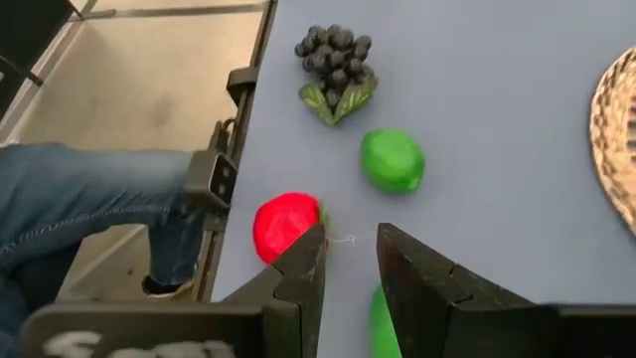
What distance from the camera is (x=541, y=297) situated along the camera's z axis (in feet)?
0.82

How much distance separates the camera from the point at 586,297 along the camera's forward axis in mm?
247

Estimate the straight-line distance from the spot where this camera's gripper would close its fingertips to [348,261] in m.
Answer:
0.18

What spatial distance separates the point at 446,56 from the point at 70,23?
2.43 meters

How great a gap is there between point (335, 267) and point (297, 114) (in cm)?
17.3

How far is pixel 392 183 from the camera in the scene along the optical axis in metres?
0.28

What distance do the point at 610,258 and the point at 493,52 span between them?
240 millimetres

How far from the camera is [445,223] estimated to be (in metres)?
0.29

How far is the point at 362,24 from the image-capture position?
414 millimetres

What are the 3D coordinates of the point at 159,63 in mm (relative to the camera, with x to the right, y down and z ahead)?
(-849, -626, 1701)

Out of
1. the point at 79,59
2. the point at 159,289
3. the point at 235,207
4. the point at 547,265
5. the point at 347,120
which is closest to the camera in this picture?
the point at 547,265

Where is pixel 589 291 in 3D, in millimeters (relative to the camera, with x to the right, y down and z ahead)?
(212, 87, 249)

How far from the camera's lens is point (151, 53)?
1.75 m

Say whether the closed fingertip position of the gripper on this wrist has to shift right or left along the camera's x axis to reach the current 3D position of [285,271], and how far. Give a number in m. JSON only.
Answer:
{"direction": "left", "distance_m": 0.018}

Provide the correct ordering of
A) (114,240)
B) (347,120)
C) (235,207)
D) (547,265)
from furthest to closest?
(114,240) > (347,120) > (235,207) > (547,265)

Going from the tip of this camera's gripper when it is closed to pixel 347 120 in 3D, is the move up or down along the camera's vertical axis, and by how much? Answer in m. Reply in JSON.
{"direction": "up", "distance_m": 0.083}

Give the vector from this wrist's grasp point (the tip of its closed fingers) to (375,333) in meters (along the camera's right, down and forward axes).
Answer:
(0.027, 0.084, 0.105)

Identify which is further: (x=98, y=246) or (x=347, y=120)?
(x=98, y=246)

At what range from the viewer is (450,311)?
0.06m

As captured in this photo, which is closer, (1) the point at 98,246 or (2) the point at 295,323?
(2) the point at 295,323

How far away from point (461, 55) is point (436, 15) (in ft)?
0.24

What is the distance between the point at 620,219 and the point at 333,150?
0.843ft

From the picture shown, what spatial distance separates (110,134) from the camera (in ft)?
4.97

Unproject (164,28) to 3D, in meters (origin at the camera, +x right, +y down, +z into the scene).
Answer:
(-0.889, -0.876, 1.834)

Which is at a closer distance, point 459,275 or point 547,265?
point 459,275

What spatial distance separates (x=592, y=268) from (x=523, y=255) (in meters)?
0.05

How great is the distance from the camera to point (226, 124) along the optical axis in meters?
0.34
